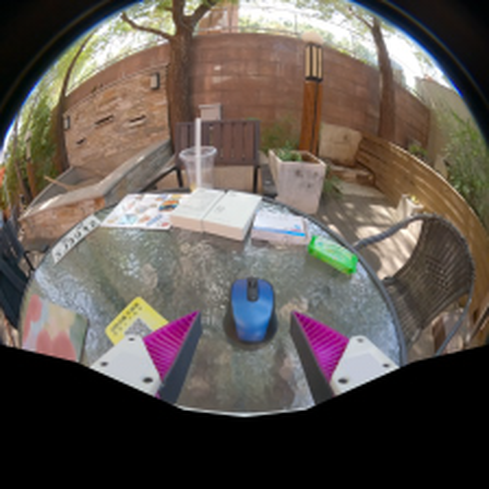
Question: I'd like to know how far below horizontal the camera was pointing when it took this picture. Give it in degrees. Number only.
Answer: 43

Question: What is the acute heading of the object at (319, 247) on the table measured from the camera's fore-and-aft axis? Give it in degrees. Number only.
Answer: 57

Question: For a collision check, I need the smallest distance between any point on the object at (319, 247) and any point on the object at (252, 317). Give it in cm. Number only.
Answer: 11

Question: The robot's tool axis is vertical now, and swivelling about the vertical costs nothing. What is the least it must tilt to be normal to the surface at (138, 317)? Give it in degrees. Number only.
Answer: 1

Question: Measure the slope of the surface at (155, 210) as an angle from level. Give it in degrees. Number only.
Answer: 0

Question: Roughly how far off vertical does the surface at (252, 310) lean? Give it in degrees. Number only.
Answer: 84

